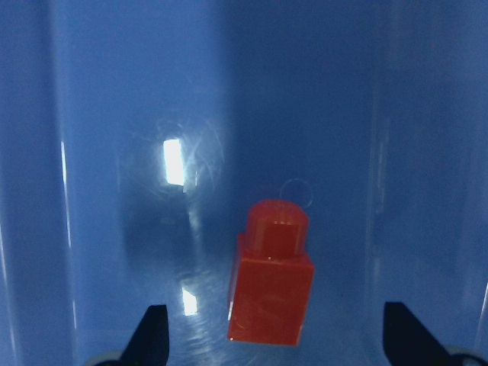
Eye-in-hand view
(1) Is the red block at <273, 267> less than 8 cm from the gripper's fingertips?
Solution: yes
